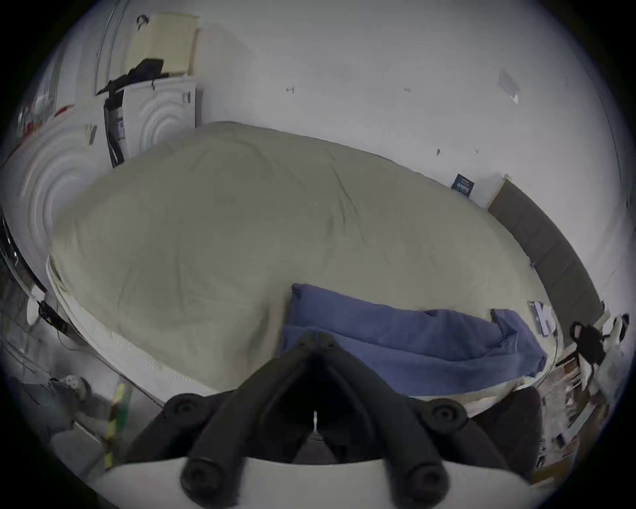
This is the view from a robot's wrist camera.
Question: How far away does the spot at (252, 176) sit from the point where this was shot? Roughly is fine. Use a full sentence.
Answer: Along the camera's viewing axis, the spot at (252, 176) is 43cm out.

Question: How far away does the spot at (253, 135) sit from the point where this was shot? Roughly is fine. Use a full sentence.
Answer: Along the camera's viewing axis, the spot at (253, 135) is 73cm out.

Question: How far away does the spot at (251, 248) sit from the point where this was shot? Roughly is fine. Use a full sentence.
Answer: Along the camera's viewing axis, the spot at (251, 248) is 28cm out.

